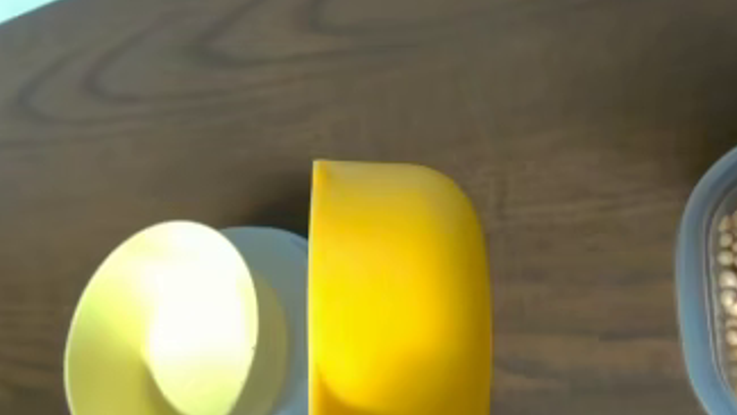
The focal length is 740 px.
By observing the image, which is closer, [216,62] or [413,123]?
[413,123]

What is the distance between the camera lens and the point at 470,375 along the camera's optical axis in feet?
0.368

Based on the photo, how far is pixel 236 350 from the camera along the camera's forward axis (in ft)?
1.175

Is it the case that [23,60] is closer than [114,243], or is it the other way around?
[114,243]

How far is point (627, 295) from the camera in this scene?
33.1 cm

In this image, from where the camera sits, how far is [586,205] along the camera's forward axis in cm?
35.6

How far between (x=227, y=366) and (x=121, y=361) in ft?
0.200

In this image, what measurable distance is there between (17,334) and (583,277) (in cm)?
39.2

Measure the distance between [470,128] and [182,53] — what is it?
0.790 ft

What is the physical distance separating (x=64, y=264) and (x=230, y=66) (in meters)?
0.183

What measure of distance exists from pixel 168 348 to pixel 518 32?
0.250 meters

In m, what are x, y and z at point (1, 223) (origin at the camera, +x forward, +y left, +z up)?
(0.562, 0.292, -0.012)

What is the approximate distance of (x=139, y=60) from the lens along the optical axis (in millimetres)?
553

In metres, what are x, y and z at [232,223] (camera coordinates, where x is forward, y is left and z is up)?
(0.451, 0.085, -0.010)

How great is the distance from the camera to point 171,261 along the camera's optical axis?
0.366m

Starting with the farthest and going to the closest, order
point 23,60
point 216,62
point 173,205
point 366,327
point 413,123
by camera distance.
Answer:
point 23,60 > point 216,62 > point 173,205 > point 413,123 > point 366,327

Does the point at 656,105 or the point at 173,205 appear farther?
the point at 173,205

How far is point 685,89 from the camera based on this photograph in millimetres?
357

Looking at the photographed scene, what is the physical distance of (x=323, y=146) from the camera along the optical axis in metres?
0.440

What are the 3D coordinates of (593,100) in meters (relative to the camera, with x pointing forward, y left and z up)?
(0.375, -0.108, 0.051)

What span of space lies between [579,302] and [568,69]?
122 millimetres

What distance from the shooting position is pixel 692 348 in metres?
0.248

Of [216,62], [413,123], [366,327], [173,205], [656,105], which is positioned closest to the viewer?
[366,327]
